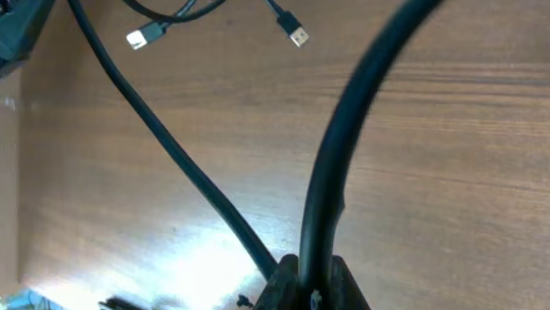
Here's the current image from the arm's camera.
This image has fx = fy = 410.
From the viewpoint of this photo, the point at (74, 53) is 762 mm away.
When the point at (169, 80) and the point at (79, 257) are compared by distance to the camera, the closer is the point at (169, 80).
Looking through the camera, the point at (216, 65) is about 536 mm away.
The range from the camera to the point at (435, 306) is 370 mm.
